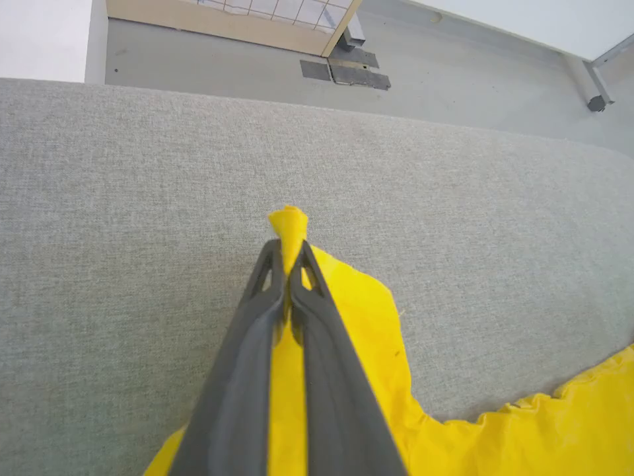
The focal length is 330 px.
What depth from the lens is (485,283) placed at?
238 mm

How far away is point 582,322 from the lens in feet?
0.895

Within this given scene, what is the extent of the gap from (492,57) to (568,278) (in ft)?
3.737

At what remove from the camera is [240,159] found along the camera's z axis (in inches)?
7.40

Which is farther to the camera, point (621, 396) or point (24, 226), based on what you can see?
point (621, 396)

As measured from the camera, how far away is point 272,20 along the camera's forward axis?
0.644 meters

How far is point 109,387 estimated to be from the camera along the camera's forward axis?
12.3cm

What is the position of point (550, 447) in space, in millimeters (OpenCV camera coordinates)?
(145, 131, 215)

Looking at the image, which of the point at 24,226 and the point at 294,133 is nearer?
the point at 24,226

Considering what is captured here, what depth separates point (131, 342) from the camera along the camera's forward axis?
0.131 m

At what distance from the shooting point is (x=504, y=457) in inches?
7.54

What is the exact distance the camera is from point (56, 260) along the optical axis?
0.128 m

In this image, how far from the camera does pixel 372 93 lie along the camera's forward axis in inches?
32.16

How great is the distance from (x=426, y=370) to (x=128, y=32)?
2.481 feet

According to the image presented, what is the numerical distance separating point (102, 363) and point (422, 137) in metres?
0.268

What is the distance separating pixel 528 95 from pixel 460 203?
1189 millimetres

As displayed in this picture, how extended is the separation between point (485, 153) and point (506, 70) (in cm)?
109.9

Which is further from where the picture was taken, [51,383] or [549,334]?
[549,334]

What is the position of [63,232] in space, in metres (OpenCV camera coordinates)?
(-0.115, -0.002, 0.132)

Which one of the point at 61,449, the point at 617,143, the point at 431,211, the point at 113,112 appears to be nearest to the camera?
the point at 61,449

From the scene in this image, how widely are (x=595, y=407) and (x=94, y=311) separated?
329 millimetres

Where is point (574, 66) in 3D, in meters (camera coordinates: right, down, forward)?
(1.082, -0.724, 1.426)

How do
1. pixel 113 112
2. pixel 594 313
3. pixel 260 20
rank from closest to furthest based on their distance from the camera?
1. pixel 113 112
2. pixel 594 313
3. pixel 260 20
